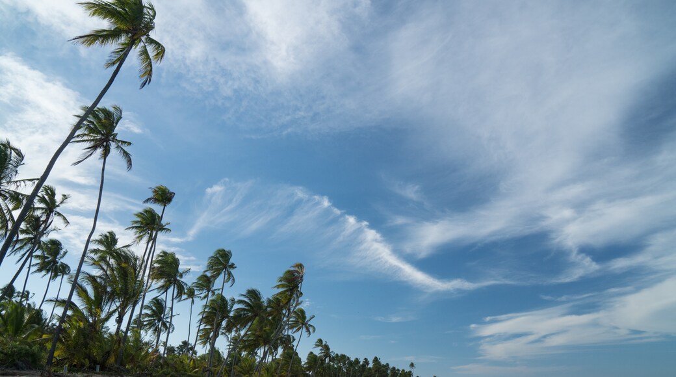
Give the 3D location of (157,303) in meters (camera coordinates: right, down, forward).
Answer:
(-19.51, 12.41, 38.03)

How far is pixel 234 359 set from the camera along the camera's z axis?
4169 centimetres

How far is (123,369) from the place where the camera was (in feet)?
76.1

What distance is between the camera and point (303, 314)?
171 feet

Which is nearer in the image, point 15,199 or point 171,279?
point 15,199

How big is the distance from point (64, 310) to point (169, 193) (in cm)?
1514

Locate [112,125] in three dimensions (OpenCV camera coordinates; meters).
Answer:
(-13.32, -3.75, 20.80)

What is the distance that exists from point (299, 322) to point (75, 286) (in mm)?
35055

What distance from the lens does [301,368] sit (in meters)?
73.4

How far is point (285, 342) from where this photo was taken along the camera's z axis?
5234 centimetres

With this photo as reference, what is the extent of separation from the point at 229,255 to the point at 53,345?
76.6ft

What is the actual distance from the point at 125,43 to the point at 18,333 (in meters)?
20.7

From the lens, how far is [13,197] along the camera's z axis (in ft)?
64.7

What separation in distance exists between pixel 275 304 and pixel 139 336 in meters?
18.5

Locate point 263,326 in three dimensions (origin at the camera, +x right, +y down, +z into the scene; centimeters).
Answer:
(-895, 1661, 4228)

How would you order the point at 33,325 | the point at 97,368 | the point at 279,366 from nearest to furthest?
the point at 97,368, the point at 33,325, the point at 279,366

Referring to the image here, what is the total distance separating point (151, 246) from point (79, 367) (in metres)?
12.9

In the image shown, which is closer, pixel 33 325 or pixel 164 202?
pixel 33 325

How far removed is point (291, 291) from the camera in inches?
1617

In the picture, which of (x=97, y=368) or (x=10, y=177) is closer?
(x=10, y=177)

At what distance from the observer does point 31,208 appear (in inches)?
1030

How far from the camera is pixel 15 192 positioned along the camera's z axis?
1961cm

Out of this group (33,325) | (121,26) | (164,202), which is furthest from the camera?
(164,202)
